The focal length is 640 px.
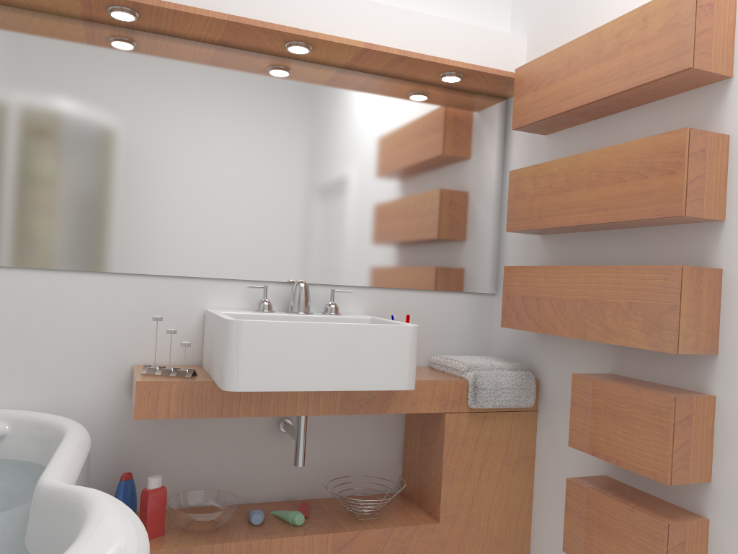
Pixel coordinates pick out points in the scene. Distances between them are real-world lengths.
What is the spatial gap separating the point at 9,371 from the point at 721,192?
2338 mm

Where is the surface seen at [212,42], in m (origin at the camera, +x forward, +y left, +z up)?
(2.40, 0.59, 0.88)

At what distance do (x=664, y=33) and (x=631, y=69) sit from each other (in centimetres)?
14

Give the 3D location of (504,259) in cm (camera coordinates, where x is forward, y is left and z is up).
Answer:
(285, -60, 8)

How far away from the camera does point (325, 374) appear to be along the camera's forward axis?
6.69ft

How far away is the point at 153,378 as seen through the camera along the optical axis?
2.08 m

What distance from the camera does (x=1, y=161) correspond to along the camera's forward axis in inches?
85.6

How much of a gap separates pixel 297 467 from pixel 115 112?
1520mm

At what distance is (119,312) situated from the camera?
2.33 meters

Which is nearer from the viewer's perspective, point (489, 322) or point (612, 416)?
point (612, 416)

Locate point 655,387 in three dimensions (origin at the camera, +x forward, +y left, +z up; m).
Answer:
(1.93, -0.86, -0.33)

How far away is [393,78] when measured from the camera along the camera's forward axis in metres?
2.70

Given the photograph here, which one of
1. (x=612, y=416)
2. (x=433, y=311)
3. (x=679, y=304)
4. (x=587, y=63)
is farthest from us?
(x=433, y=311)

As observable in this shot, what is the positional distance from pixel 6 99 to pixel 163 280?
800 mm

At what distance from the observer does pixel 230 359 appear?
1940mm

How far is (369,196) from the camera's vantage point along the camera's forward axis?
267 cm

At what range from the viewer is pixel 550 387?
8.21 ft

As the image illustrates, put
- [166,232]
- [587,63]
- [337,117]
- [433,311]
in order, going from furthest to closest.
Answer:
[433,311], [337,117], [166,232], [587,63]

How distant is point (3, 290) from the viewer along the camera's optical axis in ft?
7.18

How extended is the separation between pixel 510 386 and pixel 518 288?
0.38m

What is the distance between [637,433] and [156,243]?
1.74 metres

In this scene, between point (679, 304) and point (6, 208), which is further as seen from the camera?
point (6, 208)

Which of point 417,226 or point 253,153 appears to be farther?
point 417,226
